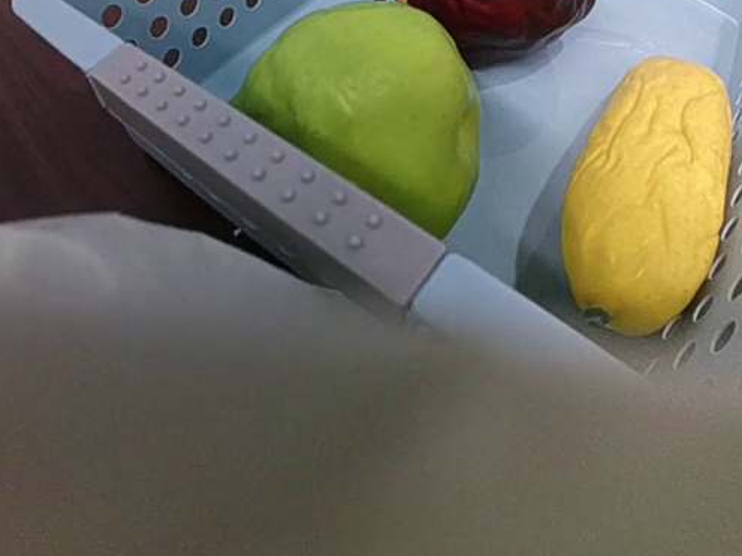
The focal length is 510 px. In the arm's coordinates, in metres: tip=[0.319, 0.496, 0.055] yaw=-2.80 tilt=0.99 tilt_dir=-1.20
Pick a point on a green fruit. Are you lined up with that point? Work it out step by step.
Green fruit: pixel (364, 84)
Spot straight below the gripper: (359, 492)
Offset right in the image ≈ 0.005 m
Offset up in the image ≈ 0.078 m
Image right, in the arm's axes = (cos(yaw), sin(yaw)) = (cos(-2.80), sin(-2.80)) = (-0.942, -0.335)
Image up, in the arm's axes = (-sin(yaw), cos(yaw)) = (0.335, -0.942)
Move = offset right · image right + offset up · image up = 0.005 · (-0.942, -0.335) + 0.078 · (0.335, -0.942) = (0.021, -0.075) m
Target = tip + move = (0.319, 0.496) + (0.021, -0.075) = (0.340, 0.421) m
Length of the move = √(0.021² + (-0.075)²) = 0.078 m
Lined up (within 0.02 m)? 0.078 ≥ 0.02, so no
